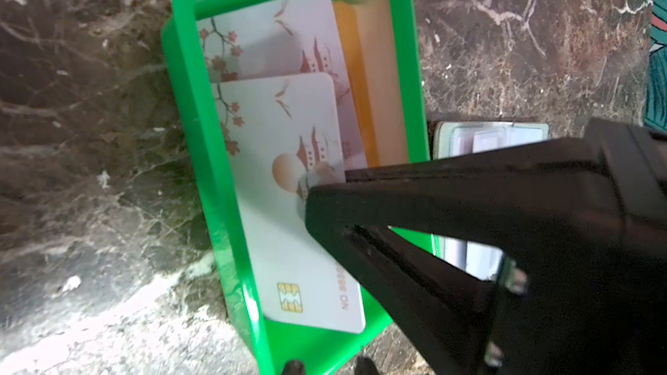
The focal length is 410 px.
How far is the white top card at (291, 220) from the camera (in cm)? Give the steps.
Real span ~ 8.1 cm
Edges: (271, 78), (306, 325)
Span in the image = sqrt((306 - 271)**2 + (325 - 78)**2) = 249 px
Depth = focal length * real span / span in the image = 410 * 8.1 / 249 = 13.3 cm
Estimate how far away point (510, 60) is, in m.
0.30
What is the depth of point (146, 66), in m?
0.14
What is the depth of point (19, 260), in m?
0.12
